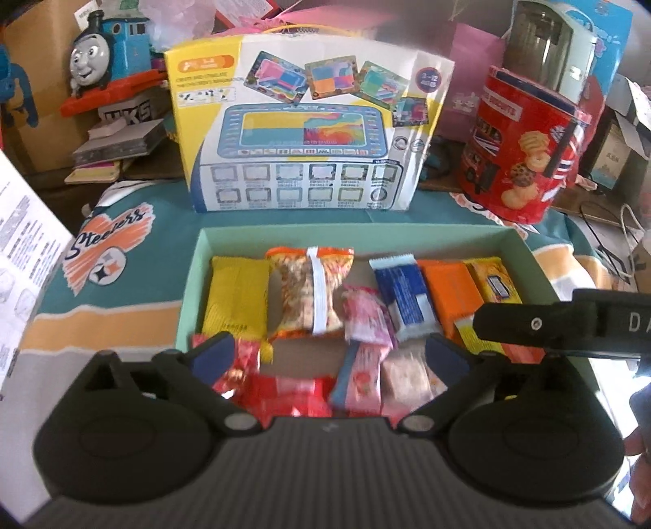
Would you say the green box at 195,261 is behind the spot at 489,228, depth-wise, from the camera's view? no
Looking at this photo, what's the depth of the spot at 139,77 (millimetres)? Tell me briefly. Estimated at 364mm.
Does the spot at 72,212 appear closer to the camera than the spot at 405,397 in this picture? no
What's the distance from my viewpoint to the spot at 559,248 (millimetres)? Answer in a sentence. It's 375mm away.
